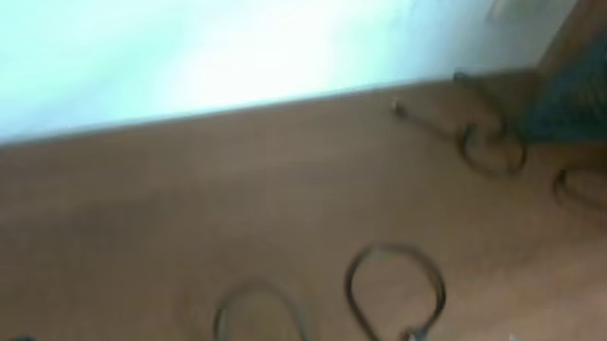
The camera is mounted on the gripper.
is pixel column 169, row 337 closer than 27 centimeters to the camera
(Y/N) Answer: N
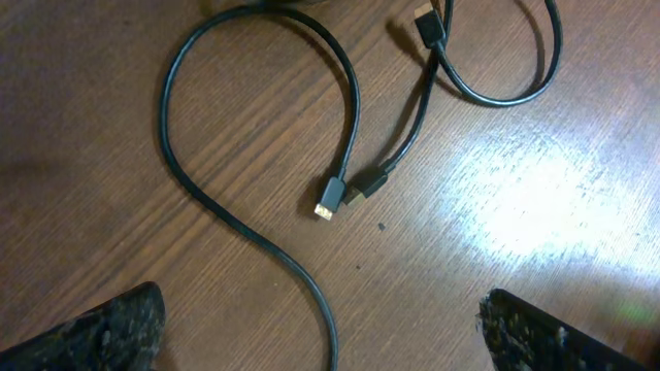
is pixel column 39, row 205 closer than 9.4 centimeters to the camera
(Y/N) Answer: N
